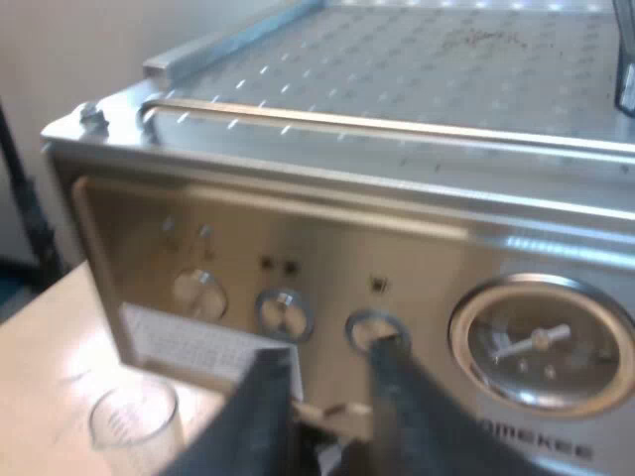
[request] how far the pressure gauge located at (541, 343) from pixel (65, 70)
[reply] ~1330 mm
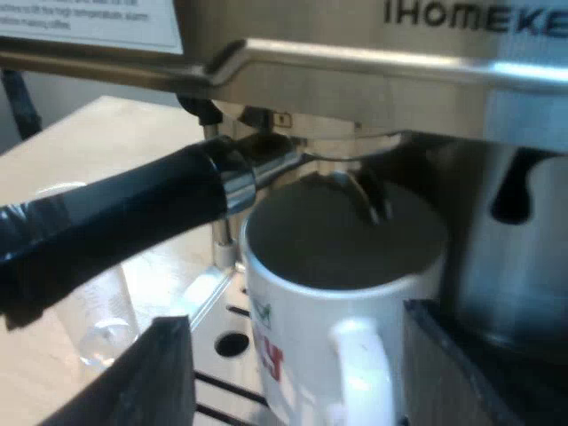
[request] how far the espresso machine located at (373, 80) from the white label located at (88, 22)
[reply] ~75 mm
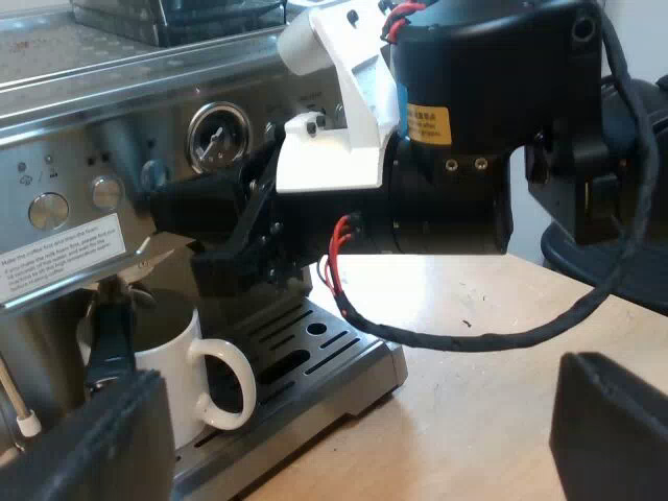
[request] how far pixel (499, 327) from the espresso machine located at (94, 104)
[reply] ~488 mm
